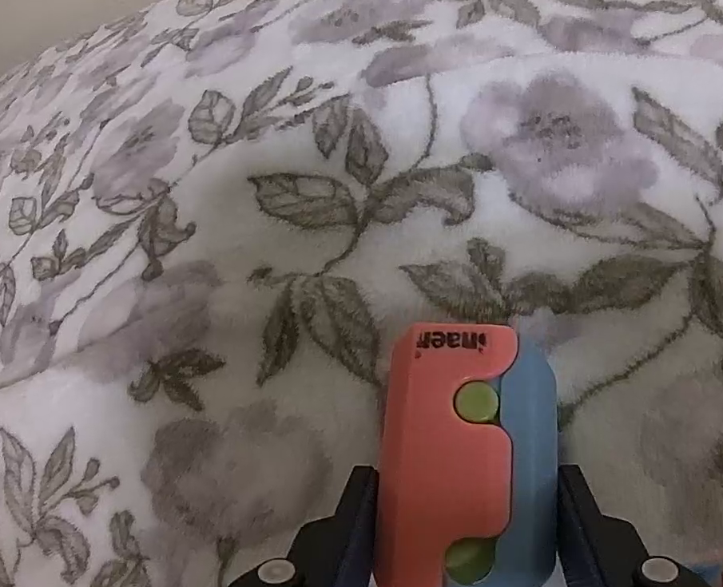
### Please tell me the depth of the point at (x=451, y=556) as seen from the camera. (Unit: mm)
95

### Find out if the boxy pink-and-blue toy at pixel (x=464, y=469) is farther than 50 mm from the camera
Yep

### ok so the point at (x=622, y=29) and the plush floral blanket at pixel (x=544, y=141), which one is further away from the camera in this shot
point at (x=622, y=29)

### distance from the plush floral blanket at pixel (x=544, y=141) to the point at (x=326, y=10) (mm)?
169

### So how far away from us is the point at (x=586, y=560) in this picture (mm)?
74

